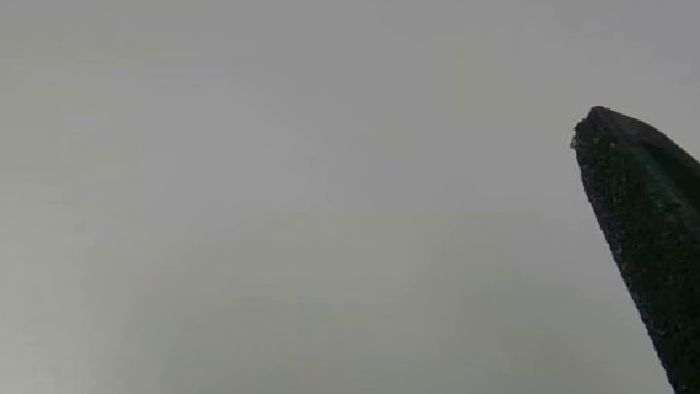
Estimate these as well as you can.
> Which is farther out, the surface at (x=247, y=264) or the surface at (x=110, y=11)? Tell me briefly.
The surface at (x=110, y=11) is more distant.
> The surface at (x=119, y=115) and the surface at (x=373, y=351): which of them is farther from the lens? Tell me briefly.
The surface at (x=119, y=115) is more distant.
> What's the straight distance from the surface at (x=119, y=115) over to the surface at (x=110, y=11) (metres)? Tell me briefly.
It comes to 0.073 metres.
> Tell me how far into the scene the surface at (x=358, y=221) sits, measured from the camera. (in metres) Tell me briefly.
0.285 metres from the camera.
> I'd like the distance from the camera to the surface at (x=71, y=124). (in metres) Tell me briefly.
0.304 metres.
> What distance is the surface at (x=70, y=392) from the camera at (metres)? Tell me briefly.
Somewhere near 0.228 metres.
